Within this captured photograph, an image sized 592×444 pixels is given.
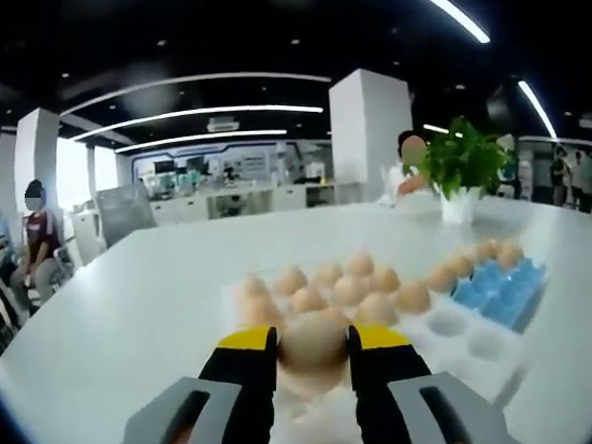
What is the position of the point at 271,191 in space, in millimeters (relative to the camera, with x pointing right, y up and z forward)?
(-310, 374, 2819)

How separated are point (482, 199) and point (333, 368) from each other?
5.302 ft

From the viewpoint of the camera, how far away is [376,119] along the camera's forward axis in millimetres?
3080

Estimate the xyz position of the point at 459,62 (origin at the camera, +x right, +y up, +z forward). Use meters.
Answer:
(2.570, 2.562, 2.252)

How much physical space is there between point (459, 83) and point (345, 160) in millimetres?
2839

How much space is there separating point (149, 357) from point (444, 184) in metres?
0.799

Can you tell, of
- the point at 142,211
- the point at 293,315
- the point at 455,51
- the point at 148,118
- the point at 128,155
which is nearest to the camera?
the point at 293,315

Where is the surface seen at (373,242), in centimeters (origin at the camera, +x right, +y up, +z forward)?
(19.2, -5.1, 54.3)

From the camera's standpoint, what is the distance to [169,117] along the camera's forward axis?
13.609ft

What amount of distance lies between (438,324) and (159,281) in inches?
18.09

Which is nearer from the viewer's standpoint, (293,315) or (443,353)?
(443,353)

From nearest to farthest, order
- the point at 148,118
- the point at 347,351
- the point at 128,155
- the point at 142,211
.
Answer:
the point at 347,351
the point at 142,211
the point at 148,118
the point at 128,155

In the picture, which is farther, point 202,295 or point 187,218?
point 187,218

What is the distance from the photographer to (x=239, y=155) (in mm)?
5488

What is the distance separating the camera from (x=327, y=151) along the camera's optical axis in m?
6.019

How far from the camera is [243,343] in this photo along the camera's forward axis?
0.090 metres

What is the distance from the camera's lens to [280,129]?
5635 mm

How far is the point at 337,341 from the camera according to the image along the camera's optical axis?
0.096m

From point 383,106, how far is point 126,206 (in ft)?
11.864

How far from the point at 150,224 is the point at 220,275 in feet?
5.705

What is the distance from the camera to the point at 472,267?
254 millimetres

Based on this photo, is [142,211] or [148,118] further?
[148,118]

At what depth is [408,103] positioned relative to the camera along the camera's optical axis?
317.1 cm
